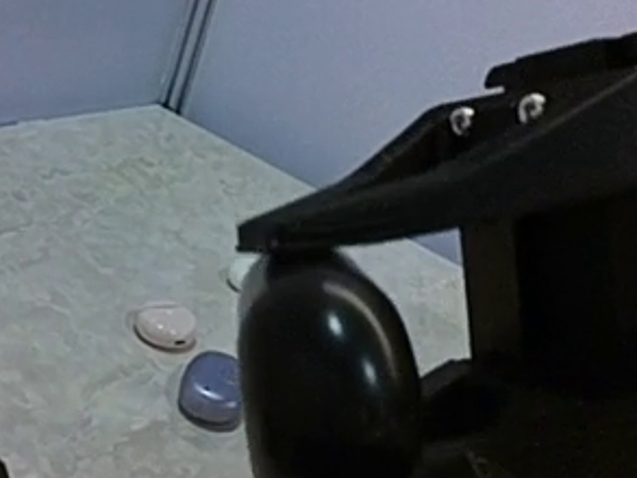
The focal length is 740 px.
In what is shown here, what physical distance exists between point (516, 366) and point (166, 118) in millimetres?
899

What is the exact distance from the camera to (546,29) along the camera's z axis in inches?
33.40

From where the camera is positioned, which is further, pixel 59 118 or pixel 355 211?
pixel 59 118

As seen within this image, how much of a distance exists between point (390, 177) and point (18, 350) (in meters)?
0.42

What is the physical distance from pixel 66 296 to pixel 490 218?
50.2 centimetres

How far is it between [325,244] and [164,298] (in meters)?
0.52

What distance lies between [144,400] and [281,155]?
0.62 metres

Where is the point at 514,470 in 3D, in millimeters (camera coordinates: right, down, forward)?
(36, 43, 131)

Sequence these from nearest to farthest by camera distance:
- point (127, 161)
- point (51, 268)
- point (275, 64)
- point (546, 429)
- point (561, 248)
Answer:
point (546, 429) < point (561, 248) < point (51, 268) < point (127, 161) < point (275, 64)

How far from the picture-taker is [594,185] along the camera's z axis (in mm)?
123

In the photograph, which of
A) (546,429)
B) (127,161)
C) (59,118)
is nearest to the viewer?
(546,429)

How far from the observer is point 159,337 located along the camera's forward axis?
56.1 centimetres

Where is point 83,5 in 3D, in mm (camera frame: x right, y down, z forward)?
(-289, -285, 847)

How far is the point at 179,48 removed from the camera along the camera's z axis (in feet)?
3.51

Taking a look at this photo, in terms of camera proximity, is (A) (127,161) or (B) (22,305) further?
(A) (127,161)

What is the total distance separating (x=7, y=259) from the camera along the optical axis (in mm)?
576

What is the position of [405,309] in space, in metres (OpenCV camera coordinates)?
(0.089, 0.073, 0.756)

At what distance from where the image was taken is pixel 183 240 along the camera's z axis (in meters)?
0.72

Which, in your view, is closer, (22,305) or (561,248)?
(561,248)

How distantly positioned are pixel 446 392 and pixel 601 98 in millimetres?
77

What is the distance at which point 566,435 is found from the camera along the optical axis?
13.5 cm

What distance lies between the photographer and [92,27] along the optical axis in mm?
881

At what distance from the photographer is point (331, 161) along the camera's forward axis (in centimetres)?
103.0
